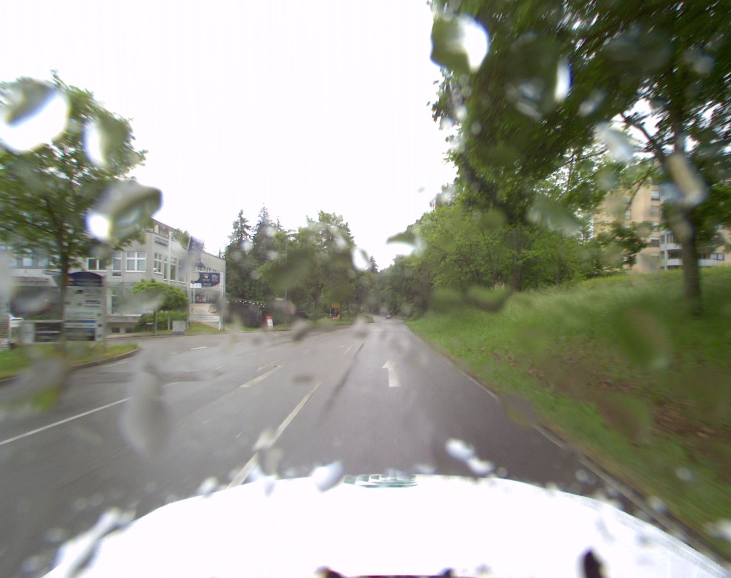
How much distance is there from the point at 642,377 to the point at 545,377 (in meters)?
2.69

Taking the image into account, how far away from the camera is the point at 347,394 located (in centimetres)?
792

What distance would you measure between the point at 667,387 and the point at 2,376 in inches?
522

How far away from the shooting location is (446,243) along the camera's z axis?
95.8 feet

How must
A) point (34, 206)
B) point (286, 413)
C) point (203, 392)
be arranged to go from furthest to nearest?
point (34, 206) → point (203, 392) → point (286, 413)

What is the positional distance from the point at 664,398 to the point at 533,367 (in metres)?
4.93

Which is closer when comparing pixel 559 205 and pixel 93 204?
pixel 93 204

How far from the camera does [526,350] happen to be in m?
13.9

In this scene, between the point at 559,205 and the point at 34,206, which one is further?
the point at 559,205

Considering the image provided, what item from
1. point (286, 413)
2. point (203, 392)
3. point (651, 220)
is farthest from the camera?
point (651, 220)

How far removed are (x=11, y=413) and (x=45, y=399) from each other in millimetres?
1054

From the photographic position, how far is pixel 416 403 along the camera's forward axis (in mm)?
7027

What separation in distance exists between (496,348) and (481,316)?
388 inches

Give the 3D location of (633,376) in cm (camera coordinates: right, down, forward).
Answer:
(516, 167, 833)

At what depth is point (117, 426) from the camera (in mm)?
5984

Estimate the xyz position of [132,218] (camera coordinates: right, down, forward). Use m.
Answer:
(-7.21, -2.12, 13.88)

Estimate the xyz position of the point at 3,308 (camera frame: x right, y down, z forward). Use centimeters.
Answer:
(-3130, 176, 3874)

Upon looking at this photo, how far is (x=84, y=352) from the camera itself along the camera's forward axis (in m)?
14.5

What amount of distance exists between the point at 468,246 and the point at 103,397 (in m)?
28.7

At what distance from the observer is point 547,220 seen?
97.7 ft

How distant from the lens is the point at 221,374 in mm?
10808

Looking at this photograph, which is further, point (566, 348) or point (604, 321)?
point (604, 321)

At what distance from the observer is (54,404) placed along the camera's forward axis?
752cm
